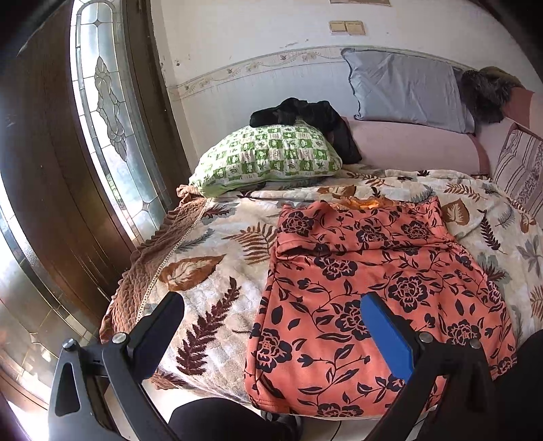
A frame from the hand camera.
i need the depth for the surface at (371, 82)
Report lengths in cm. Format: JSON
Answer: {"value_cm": 64.2}
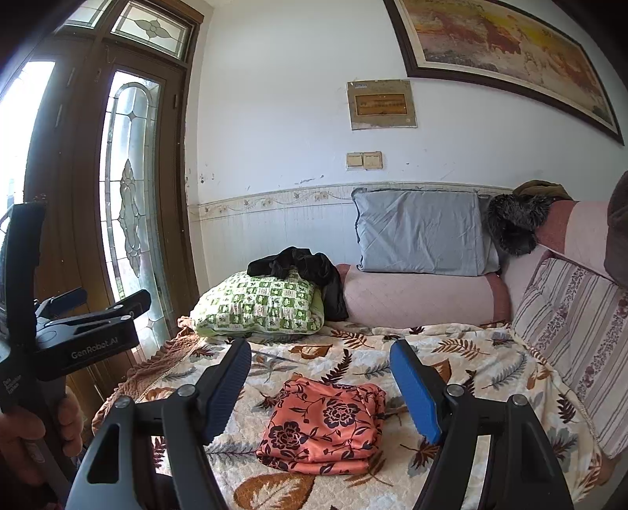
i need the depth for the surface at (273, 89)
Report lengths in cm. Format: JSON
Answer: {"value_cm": 104.1}
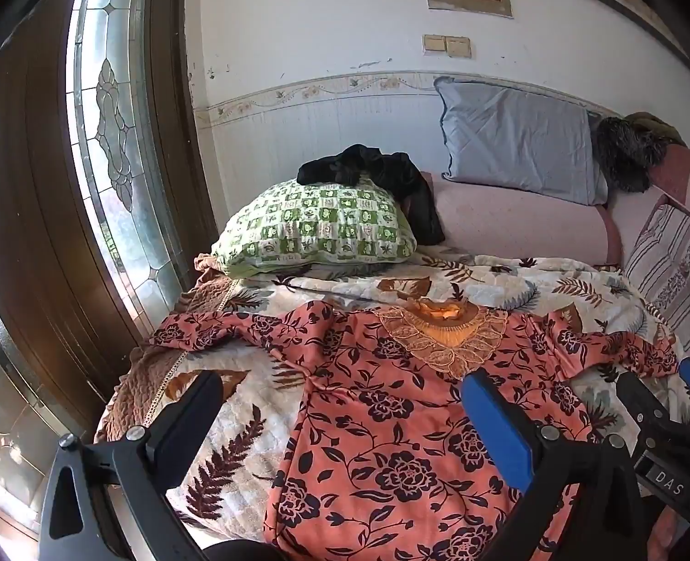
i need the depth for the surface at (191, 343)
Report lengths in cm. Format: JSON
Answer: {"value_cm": 50.8}
